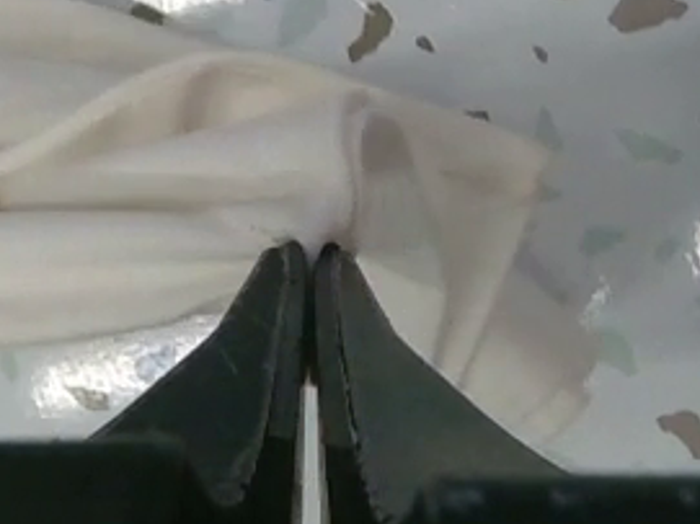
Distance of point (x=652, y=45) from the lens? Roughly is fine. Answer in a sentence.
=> Point (x=652, y=45) sits 29 centimeters from the camera.
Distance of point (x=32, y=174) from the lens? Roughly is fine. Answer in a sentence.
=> Point (x=32, y=174) sits 32 centimeters from the camera.
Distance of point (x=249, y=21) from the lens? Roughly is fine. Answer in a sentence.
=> Point (x=249, y=21) sits 31 centimeters from the camera.
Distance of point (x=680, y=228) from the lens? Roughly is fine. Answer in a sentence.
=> Point (x=680, y=228) sits 30 centimeters from the camera.
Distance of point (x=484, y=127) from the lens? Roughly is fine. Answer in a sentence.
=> Point (x=484, y=127) sits 30 centimeters from the camera.
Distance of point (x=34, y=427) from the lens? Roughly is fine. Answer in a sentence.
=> Point (x=34, y=427) sits 37 centimeters from the camera.
